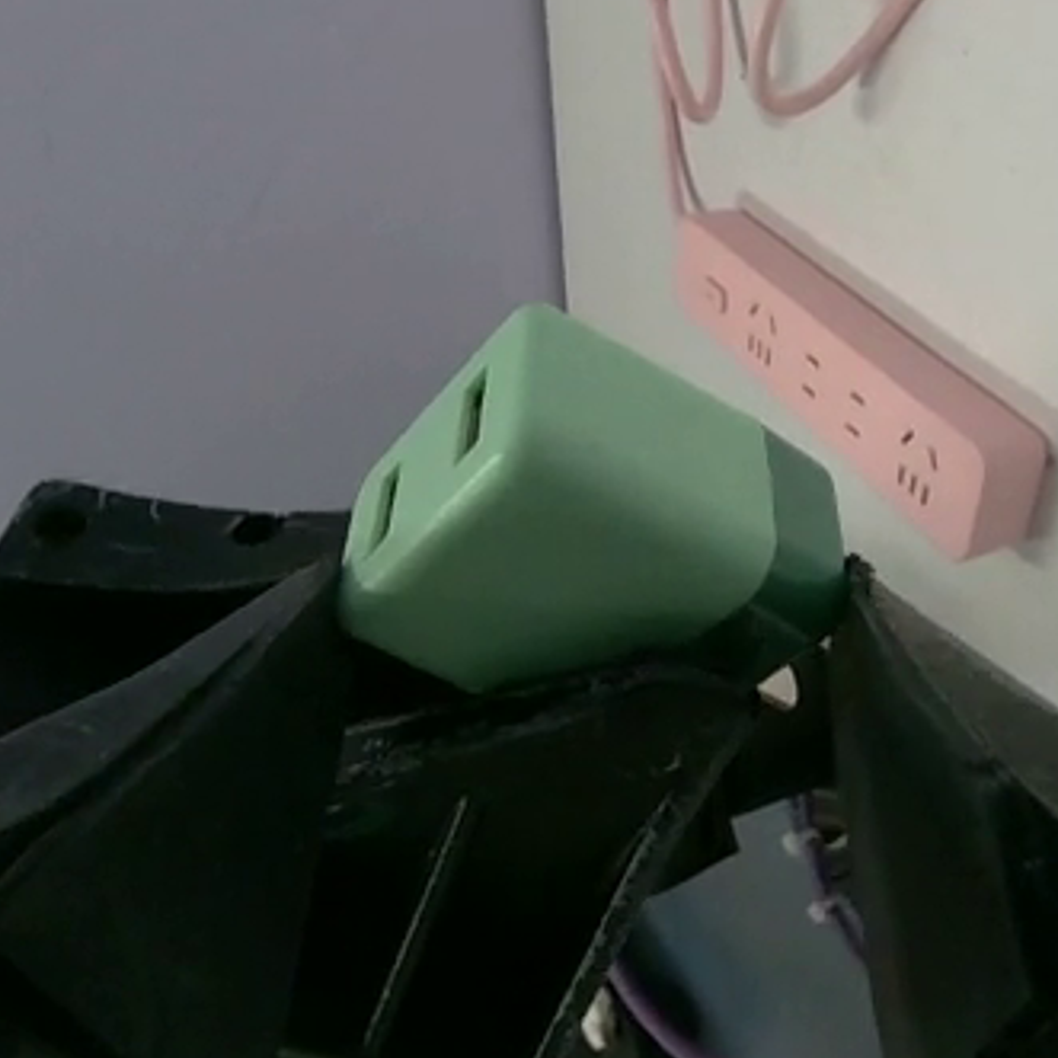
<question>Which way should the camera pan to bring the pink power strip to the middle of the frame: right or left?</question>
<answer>right</answer>
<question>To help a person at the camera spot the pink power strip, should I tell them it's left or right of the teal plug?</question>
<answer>right</answer>
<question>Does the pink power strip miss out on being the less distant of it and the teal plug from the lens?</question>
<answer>yes</answer>
